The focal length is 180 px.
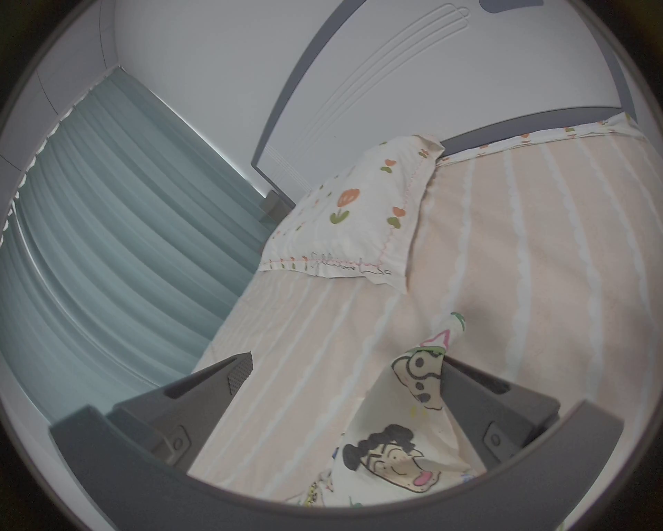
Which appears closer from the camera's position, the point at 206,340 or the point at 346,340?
the point at 346,340

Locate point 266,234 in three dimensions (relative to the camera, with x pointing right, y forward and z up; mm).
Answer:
(-522, 1381, 249)

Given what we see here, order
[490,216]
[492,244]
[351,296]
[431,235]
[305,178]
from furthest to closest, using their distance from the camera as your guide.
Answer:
[305,178]
[351,296]
[431,235]
[490,216]
[492,244]

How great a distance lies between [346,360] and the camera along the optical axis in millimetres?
216

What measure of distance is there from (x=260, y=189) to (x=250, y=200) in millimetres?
157

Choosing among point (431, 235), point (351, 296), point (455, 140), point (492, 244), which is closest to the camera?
point (492, 244)

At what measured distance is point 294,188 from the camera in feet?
2.970

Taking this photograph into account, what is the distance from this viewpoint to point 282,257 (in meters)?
0.599

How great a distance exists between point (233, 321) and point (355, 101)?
0.930m

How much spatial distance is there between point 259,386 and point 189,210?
1263mm

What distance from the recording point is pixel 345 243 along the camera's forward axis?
273 mm

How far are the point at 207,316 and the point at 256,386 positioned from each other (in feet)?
3.470

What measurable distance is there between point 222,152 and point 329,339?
141.2 cm

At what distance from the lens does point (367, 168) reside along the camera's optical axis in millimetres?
329

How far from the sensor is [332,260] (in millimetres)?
317

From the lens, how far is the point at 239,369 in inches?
2.95

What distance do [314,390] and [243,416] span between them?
203 millimetres

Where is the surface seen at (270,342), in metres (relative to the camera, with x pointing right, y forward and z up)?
(-0.139, 0.378, -0.176)

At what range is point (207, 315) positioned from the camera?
42.44 inches

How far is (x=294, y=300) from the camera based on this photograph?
419 millimetres

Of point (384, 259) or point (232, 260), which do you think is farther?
point (232, 260)

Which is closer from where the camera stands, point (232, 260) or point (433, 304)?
point (433, 304)

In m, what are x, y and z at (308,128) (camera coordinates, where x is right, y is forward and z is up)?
(-0.081, 0.539, 0.490)
